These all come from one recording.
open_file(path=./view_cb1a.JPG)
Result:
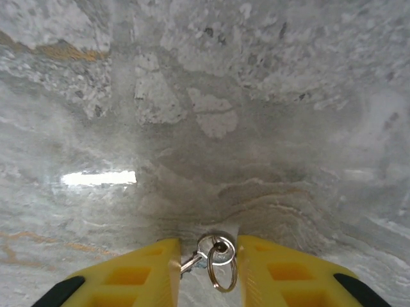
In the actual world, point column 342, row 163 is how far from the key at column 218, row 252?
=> 0.053 m
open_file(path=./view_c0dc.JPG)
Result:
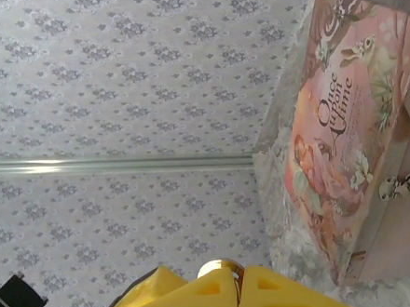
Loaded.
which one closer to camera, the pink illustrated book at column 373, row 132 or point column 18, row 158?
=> The pink illustrated book at column 373, row 132
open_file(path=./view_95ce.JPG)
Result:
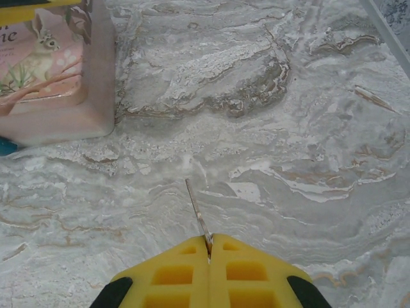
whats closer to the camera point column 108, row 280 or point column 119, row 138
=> Point column 108, row 280
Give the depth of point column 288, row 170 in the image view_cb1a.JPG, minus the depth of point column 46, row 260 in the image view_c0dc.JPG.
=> -0.779 m
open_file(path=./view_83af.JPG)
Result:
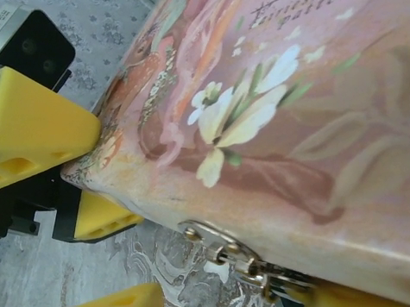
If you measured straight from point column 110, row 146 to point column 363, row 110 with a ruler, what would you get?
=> 0.094 m
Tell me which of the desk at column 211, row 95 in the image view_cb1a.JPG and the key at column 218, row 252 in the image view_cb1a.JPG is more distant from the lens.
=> The key
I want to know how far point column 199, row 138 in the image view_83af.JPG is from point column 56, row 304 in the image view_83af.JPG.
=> 0.311 m
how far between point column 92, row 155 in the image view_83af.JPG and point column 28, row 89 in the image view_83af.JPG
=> 0.033 m
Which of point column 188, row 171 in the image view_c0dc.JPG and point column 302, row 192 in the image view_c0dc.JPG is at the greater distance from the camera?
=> Point column 188, row 171 in the image view_c0dc.JPG
